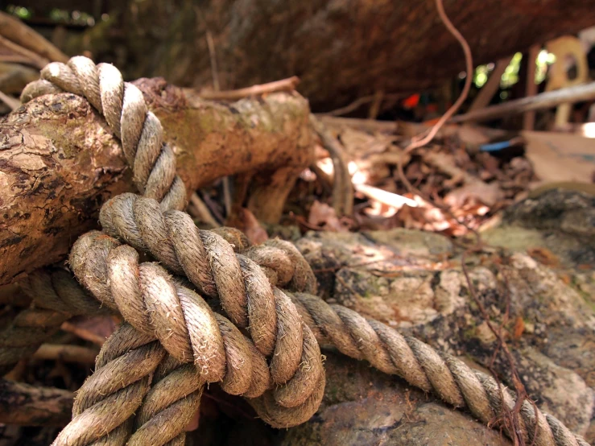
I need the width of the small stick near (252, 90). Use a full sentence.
The small stick near (252, 90) has a width of 1.1 centimeters.
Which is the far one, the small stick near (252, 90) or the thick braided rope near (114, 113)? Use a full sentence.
Of the small stick near (252, 90) and the thick braided rope near (114, 113), the one farther from the camera is the small stick.
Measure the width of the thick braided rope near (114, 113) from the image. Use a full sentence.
Edge to edge, the thick braided rope near (114, 113) spans 2.9 centimeters.
